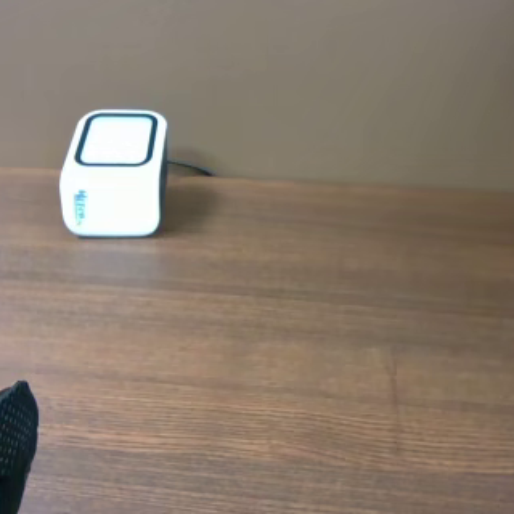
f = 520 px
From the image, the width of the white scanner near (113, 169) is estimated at 0.093 m.
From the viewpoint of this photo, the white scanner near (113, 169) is 0.479 m away.
